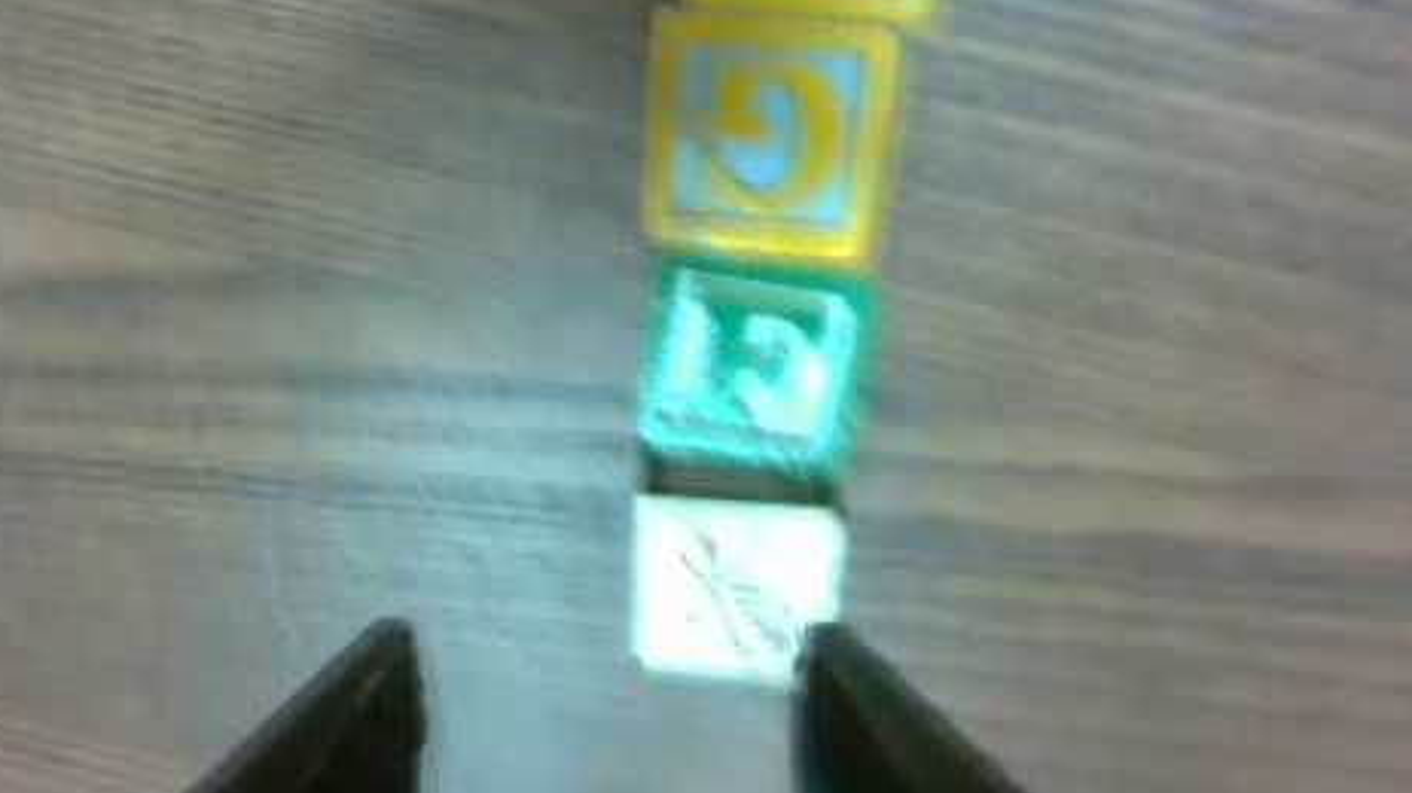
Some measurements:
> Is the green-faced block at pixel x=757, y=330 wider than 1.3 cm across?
yes
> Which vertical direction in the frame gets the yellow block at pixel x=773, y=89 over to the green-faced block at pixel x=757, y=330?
down
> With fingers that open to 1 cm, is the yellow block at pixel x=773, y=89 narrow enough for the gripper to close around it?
no
